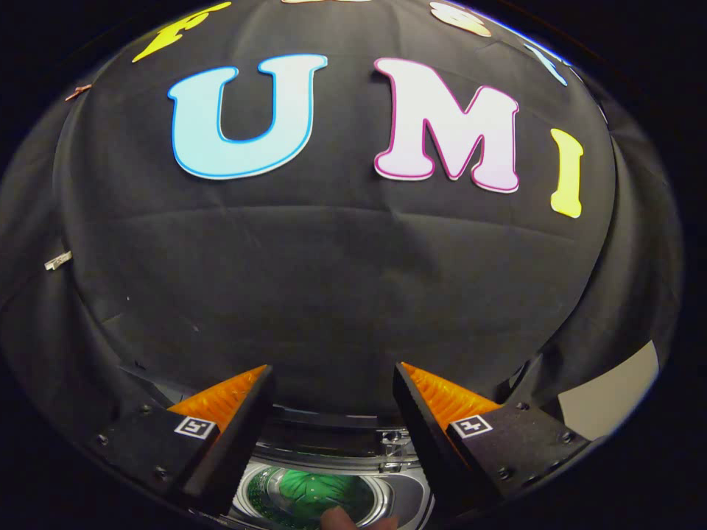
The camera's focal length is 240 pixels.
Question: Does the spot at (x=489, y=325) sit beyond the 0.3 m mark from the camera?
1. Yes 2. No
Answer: 1.

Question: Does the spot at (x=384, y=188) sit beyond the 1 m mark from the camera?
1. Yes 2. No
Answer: 2.

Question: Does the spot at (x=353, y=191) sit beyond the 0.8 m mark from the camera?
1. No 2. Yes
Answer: 1.

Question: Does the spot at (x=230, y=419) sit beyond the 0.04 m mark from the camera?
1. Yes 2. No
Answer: 1.

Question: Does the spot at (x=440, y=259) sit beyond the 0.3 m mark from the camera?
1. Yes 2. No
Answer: 1.

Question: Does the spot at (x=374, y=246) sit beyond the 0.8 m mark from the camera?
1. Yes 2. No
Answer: 2.

